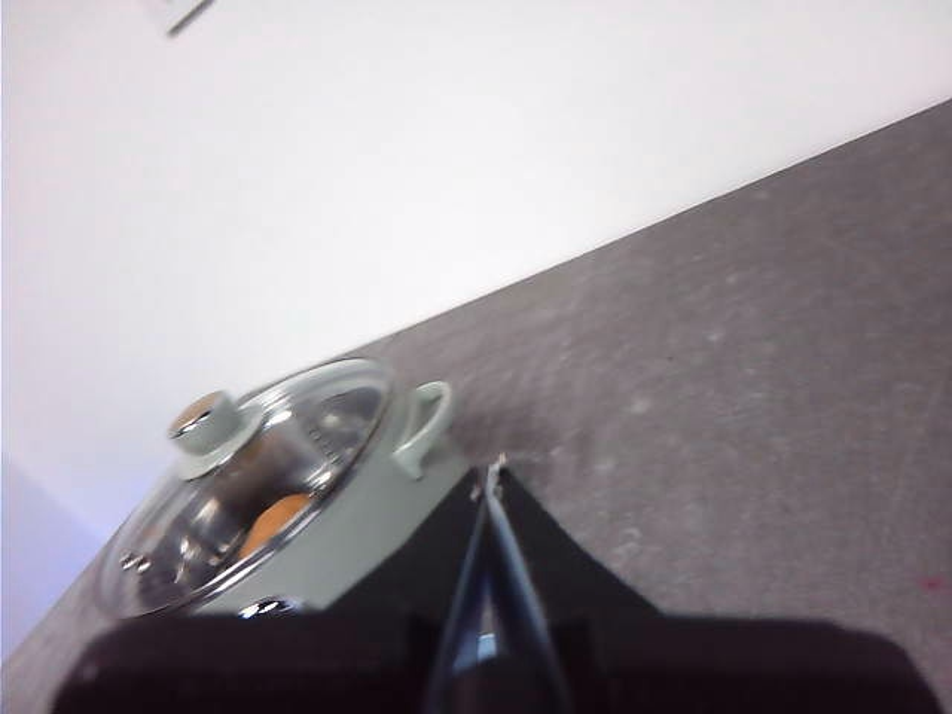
the lid near 292,438 lateral offset:
Left: 15.3 cm.
gripper advance to level with the lid near 292,438:
35.5 cm.
